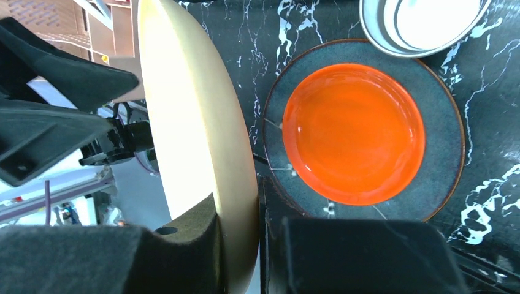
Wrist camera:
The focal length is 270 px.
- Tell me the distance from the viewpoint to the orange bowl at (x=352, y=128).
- Approx. 27.6 centimetres.
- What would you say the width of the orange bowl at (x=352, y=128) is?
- Approx. 14.7 centimetres.
